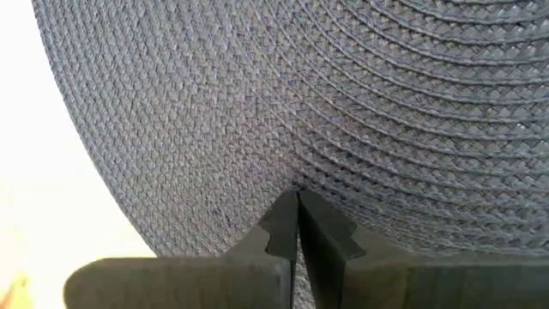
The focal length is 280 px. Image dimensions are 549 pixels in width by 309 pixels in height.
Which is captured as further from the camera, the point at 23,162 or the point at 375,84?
the point at 23,162

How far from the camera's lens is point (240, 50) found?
10.8 centimetres

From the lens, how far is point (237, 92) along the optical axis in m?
0.111

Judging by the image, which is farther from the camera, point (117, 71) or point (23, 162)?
point (23, 162)

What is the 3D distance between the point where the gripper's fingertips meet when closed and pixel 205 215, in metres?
0.043

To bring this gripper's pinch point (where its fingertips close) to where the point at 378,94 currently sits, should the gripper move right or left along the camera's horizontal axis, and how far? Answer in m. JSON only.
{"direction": "right", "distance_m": 0.025}

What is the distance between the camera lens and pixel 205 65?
11.2cm

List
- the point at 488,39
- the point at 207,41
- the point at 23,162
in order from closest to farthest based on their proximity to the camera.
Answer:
the point at 488,39 → the point at 207,41 → the point at 23,162

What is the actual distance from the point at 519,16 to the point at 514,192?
54mm

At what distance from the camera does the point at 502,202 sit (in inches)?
3.53

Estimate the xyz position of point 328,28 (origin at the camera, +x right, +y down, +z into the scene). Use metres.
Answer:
(0.018, -0.046, 0.100)

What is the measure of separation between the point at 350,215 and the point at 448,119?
0.047m

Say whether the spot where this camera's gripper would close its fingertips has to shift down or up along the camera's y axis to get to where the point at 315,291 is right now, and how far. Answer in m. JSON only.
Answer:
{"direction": "down", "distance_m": 0.022}

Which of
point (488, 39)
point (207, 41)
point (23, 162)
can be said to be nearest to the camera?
point (488, 39)

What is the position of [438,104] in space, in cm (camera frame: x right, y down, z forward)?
(5.4, -1.8, 9.2)

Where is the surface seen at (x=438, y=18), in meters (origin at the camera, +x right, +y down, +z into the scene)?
(0.053, -0.045, 0.090)

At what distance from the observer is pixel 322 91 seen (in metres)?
0.102

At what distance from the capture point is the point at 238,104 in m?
0.111

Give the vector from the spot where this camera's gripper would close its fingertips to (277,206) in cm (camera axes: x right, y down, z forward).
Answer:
(-1.0, -0.4, -2.3)

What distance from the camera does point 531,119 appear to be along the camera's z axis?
3.36 inches

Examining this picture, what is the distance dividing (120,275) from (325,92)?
86 mm

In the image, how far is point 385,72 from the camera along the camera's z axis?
0.095m

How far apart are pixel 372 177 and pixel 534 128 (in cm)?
5.0

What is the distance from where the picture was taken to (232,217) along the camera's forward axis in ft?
0.381

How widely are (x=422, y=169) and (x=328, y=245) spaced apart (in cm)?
4.9

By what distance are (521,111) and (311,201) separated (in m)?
0.071
